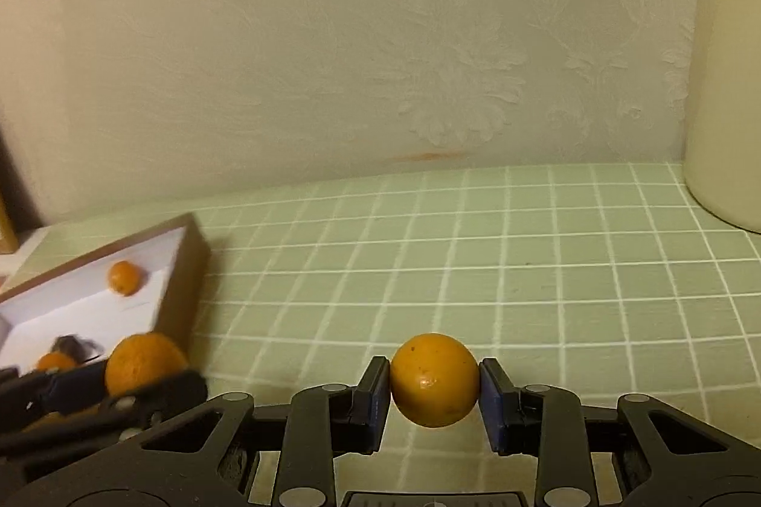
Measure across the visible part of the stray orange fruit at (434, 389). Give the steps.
Actual size ≈ 2.9 cm
Edge pixels: (434, 333), (434, 427)
Size in pixels = 427 - 333 = 94 px
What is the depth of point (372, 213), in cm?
38.6
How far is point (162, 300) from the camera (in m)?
0.268
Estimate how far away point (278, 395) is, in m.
0.249
